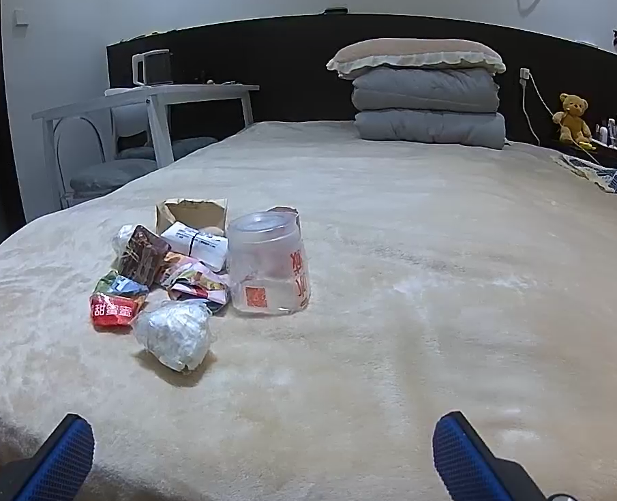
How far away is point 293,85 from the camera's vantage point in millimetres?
2032

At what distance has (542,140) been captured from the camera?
6.020 feet

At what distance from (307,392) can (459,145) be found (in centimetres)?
142.5

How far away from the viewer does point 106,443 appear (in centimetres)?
22.7

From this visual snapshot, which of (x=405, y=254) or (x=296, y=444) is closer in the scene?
(x=296, y=444)

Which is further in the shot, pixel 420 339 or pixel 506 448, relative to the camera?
pixel 420 339

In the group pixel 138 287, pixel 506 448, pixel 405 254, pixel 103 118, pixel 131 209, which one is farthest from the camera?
pixel 103 118

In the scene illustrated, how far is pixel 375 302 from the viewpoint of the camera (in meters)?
0.36

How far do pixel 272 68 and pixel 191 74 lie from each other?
456 millimetres

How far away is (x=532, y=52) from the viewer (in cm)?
171.9

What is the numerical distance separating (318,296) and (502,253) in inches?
9.14

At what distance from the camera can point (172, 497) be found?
8.15 inches

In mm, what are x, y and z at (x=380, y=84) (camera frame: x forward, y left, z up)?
(1504, -286, 639)

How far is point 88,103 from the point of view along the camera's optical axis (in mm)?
1226

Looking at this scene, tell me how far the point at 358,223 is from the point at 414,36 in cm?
171.6

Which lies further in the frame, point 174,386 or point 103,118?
point 103,118

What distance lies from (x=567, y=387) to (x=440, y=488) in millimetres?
132

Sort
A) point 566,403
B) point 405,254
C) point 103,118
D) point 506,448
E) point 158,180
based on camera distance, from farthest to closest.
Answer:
point 103,118 > point 158,180 > point 405,254 > point 566,403 > point 506,448

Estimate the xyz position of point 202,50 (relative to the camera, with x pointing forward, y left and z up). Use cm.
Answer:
(204.4, 53.6, 110.6)

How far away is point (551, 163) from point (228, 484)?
1.48m

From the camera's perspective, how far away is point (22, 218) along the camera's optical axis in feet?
5.29

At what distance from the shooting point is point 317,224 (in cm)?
53.6

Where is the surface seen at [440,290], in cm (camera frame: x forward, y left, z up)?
(37.7, -12.4, -3.4)
